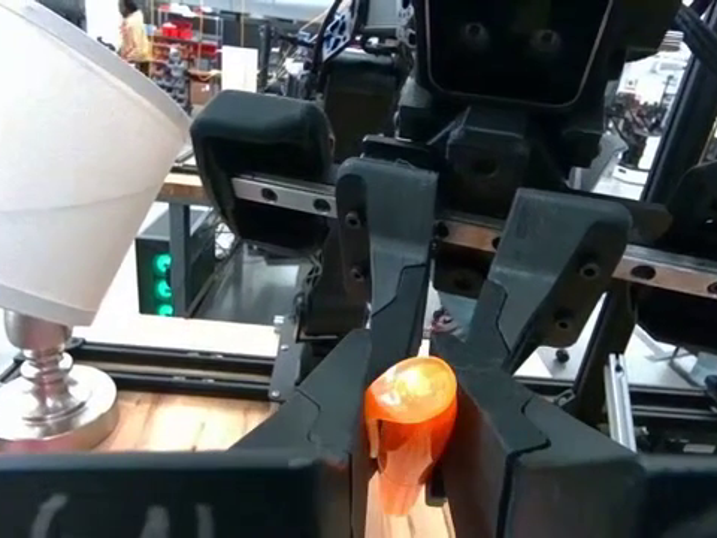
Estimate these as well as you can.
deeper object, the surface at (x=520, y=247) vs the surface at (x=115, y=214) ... surface at (x=115, y=214)
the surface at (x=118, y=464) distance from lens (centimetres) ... 3
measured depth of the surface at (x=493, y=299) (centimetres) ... 12
